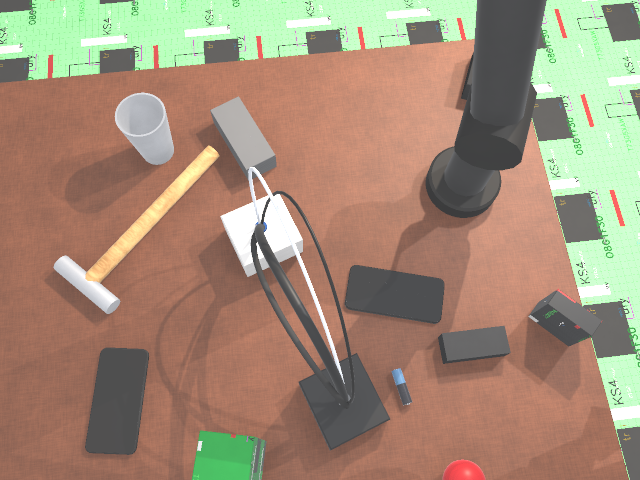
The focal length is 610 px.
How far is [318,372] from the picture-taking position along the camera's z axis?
0.76 m

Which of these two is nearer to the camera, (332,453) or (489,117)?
(489,117)

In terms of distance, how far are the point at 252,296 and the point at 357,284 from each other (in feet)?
0.52

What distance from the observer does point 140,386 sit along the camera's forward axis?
868 millimetres

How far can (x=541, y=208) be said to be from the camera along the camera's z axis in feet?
3.21

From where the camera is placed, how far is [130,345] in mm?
896

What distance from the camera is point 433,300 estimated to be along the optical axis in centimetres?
91.7

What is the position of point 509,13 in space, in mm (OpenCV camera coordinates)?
(180, -215, 579)

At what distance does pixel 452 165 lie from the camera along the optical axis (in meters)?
0.91

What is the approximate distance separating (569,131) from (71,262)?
1562mm

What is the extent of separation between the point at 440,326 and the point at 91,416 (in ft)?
1.69

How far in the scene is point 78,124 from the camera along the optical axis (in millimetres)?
1018

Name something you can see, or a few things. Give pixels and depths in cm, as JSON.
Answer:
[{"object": "phone", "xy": [117, 401], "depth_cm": 86.1}, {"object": "cup", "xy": [144, 120], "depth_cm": 96.3}]

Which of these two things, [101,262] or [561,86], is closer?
[101,262]

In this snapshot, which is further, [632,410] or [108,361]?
[632,410]

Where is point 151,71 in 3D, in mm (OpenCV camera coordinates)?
(-291, -291, 1054)

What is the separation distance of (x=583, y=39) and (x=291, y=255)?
1.58 m

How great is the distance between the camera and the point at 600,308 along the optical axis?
1715 millimetres
